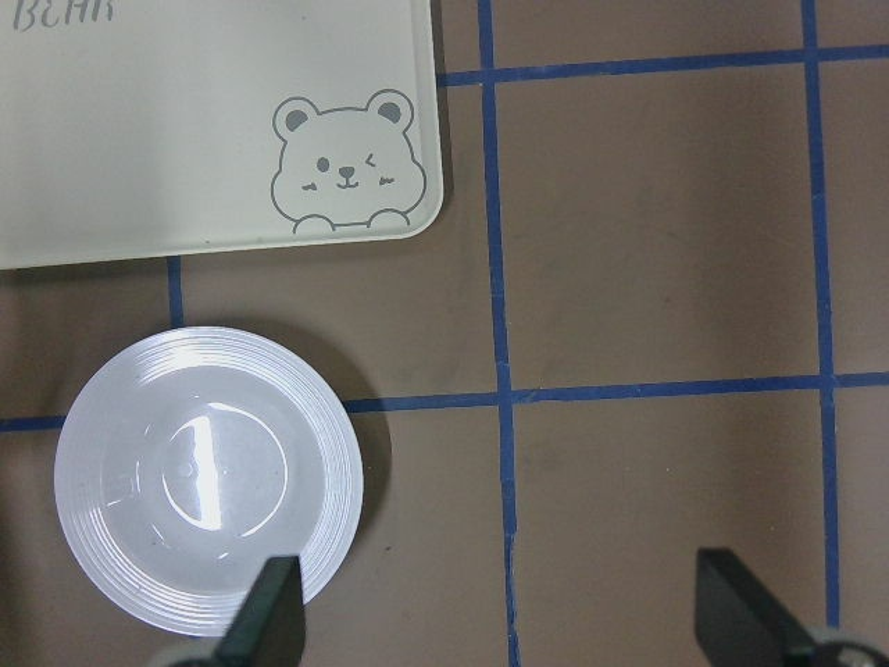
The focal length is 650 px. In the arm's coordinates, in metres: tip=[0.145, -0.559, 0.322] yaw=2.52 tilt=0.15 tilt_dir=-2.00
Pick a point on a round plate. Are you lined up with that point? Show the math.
Round plate: pixel (209, 459)
Spot straight below the gripper: (479, 427)
Offset right in the picture ≈ -0.202 m
Offset up in the picture ≈ -0.020 m
Picture right, in the arm's axes = (cos(yaw), sin(yaw)) = (cos(2.52), sin(2.52)) = (-0.813, 0.582)
Picture up, in the arm's axes = (-sin(yaw), cos(yaw)) = (-0.582, -0.813)
Move = offset right · picture right + offset up · picture up = -0.202 · (-0.813, 0.582) + (-0.020) · (-0.582, -0.813) = (0.176, -0.101) m
New position = tip + move = (0.145, -0.559) + (0.176, -0.101) = (0.321, -0.660) m
Distance to move = √(0.176² + (-0.101)²) = 0.203 m
Lined up (within 0.02 m)? 0.203 ≥ 0.02, so no
